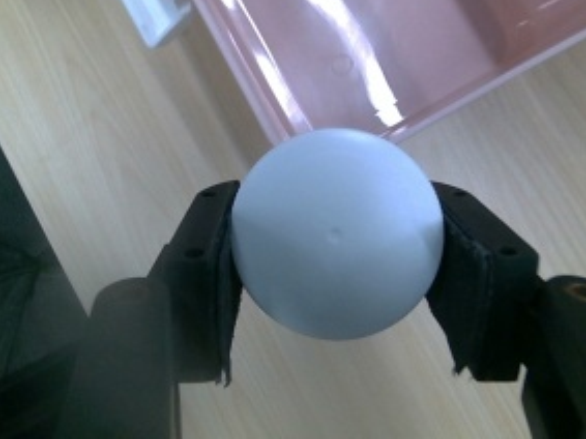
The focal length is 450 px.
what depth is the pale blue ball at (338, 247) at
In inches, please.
The camera is 3.2 in from the pale blue ball at (338, 247).

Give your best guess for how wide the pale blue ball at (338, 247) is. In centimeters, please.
4.0 cm, roughly.

